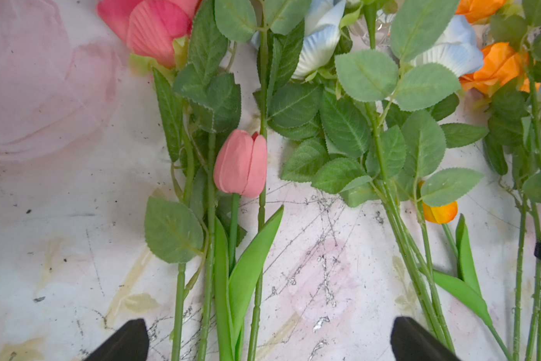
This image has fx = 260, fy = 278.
1. wrist camera vertical offset from the gripper axis to the pink tulip at [242, 157]
1. up 2.6 cm
2. down 2.6 cm
1. up 2.6 cm
2. Identify whether the pink tulip at [242, 157] is left or right of the gripper in the image.
1. left
2. right
1. left
3. Where does the thin green flower stem at [211, 207] sit laterally compared with the fingertips?
1. right 4.2 cm
2. left 4.2 cm
2. left 4.2 cm
4. What's the remaining forward stroke to the pink tulip at [242, 157]?
1. 18.3 cm
2. 10.0 cm
2. 10.0 cm
